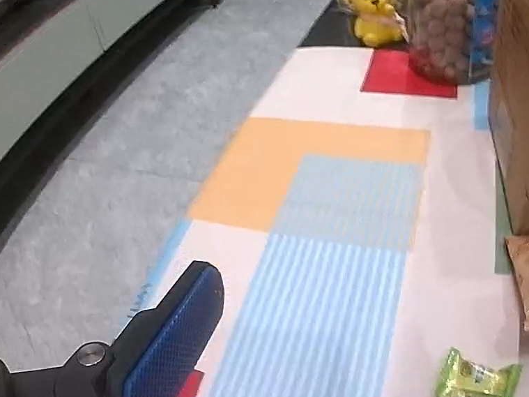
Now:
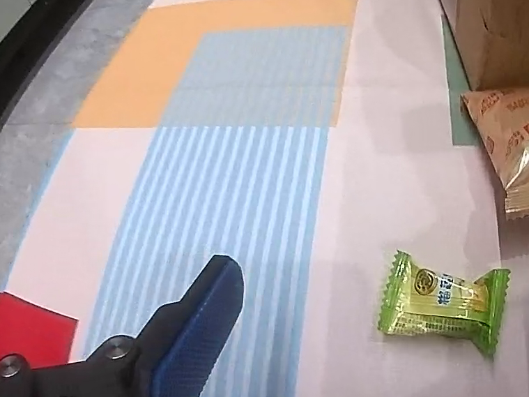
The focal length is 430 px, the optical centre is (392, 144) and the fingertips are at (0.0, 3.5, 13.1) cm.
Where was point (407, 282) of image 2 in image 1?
[455, 368]
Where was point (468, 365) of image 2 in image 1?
out of view
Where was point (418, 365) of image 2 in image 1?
out of view
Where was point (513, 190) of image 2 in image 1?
out of view
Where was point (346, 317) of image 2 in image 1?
[411, 387]
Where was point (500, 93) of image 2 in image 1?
out of view
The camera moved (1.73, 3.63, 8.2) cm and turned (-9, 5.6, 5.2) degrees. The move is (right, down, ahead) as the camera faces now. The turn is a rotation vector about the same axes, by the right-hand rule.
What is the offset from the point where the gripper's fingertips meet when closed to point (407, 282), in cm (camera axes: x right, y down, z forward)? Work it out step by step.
Same point in image 1: (455, 368)
Lens distortion: too large to triangulate
Depth by eye: about 15.0 cm
Right of the camera: about 0.5 cm
Down from the camera: about 5.0 cm
Offset = (right, down, depth) - fingertips = (0.5, 5.0, 15.0) - (0.0, 3.5, 13.1) = (0.5, 1.5, 1.9) cm
Would the fingertips close on that exact spot? no
